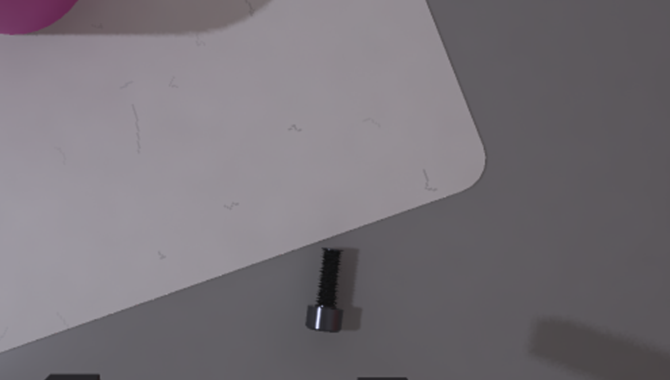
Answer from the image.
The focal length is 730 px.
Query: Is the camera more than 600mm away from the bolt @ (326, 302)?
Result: no
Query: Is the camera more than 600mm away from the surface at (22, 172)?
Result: no
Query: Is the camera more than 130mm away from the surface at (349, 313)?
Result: yes
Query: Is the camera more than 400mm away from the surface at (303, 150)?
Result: no
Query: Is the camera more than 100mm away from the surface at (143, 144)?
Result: yes
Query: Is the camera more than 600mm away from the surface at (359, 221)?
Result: no
